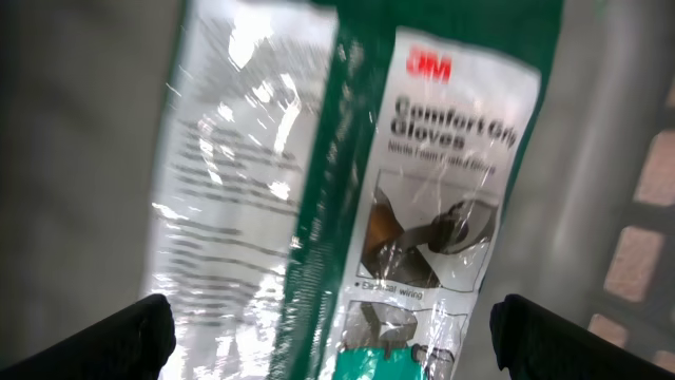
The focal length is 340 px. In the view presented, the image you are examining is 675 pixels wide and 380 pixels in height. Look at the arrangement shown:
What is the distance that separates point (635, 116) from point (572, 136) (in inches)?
0.91

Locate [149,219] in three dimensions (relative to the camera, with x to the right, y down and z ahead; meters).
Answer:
(-0.079, 0.012, 0.143)

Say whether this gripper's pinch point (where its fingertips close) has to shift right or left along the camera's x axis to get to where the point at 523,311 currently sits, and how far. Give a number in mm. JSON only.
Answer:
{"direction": "right", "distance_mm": 48}

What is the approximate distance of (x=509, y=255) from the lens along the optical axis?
153mm

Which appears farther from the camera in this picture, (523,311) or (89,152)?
(89,152)

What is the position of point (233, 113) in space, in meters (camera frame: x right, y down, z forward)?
(-0.042, -0.031, 0.137)

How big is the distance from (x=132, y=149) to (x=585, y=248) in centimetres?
19.3

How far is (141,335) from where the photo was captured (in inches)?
3.18

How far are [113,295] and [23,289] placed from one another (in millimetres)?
34

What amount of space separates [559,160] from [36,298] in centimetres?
23.1

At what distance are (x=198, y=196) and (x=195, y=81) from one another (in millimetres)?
46

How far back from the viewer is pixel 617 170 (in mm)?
140

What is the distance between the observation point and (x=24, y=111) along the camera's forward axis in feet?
0.432

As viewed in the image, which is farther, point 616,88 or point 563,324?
point 616,88

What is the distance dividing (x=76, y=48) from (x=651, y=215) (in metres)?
0.230

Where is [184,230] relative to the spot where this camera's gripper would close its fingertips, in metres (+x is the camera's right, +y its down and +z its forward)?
(-0.064, -0.017, 0.048)

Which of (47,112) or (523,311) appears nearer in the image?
(523,311)

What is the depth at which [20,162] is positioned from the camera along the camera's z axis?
0.135 m

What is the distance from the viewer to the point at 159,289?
0.480 ft

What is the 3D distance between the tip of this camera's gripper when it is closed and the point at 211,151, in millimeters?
83

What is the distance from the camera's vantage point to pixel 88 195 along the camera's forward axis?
13.9 centimetres

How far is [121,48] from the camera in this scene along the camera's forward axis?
0.425 ft

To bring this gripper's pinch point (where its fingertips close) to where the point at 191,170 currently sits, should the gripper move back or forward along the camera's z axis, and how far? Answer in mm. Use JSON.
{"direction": "forward", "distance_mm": 44}

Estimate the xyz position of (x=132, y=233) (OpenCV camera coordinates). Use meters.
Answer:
(-0.087, 0.018, 0.144)

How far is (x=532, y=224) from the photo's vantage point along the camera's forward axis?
0.495 feet
